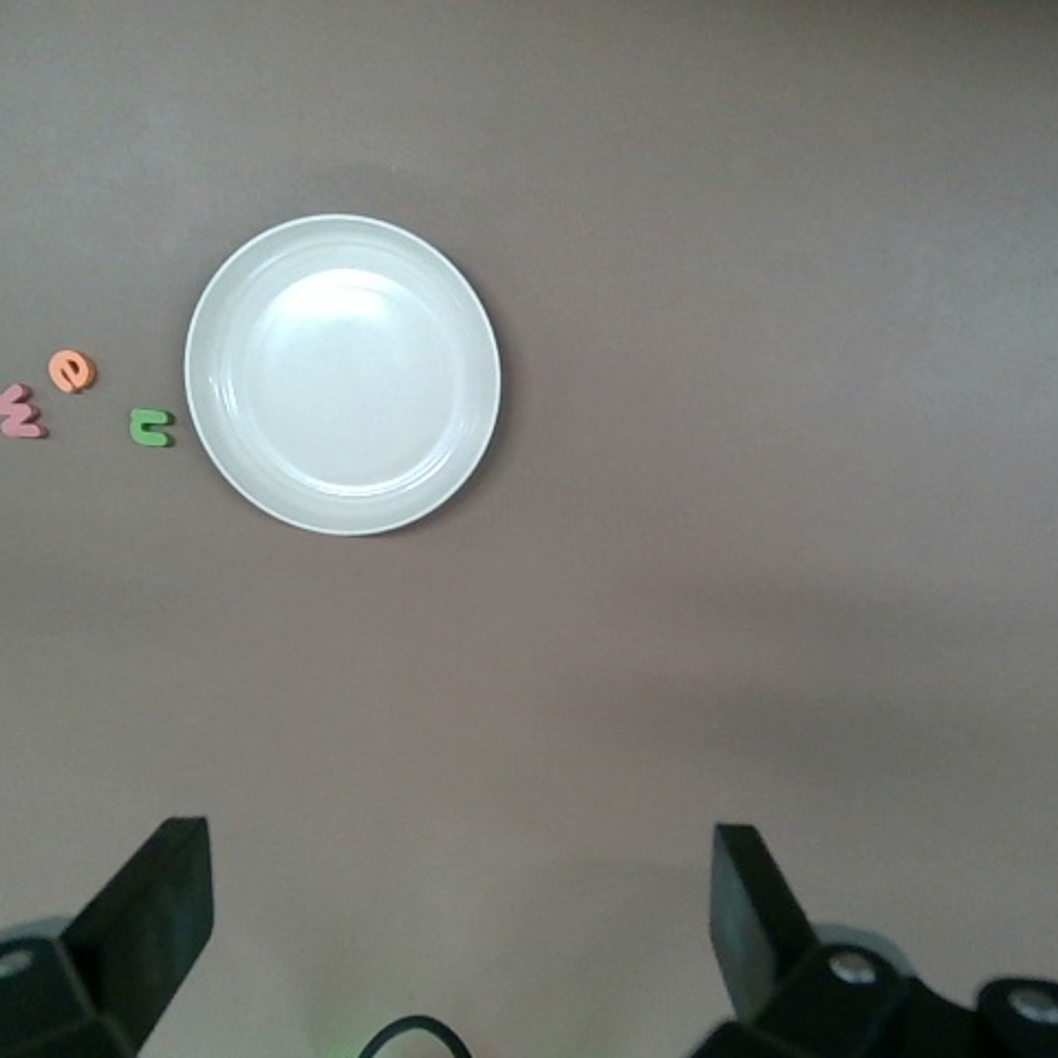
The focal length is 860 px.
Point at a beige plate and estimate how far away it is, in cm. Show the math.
Location: (342, 373)
Edge pixels: (342, 214), (342, 534)
Size in pixels = 534 - 214 = 320 px
Physical size ≈ 20.0 cm
Distance = focal length × physical size / size in pixels = 860 × 20.0 / 320 = 53.8 cm
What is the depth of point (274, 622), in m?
0.593
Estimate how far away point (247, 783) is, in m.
0.619
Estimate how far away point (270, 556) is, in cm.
58.3
